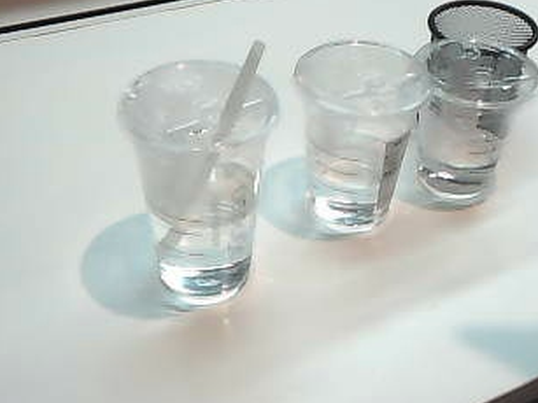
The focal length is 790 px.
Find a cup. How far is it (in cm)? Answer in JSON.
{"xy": [197, 179], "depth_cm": 46.8}
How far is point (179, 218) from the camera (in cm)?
49.3
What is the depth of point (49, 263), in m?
0.571
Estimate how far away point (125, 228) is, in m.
0.602
